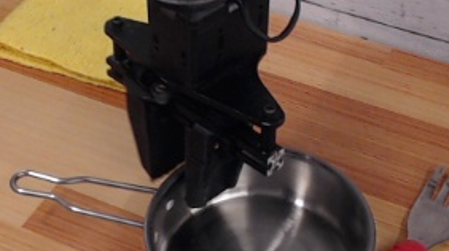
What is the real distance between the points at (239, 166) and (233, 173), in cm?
0.6
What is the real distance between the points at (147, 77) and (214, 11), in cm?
5.8
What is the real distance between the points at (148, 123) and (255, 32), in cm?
6.5
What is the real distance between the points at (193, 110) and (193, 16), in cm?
5.3
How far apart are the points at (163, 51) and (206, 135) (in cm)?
3.9
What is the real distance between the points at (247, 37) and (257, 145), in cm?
4.7
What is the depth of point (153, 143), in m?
0.443
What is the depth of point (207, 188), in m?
0.421
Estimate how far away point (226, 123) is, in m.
0.402
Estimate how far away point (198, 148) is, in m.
0.409
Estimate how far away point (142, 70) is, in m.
0.430
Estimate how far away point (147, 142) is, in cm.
43.9
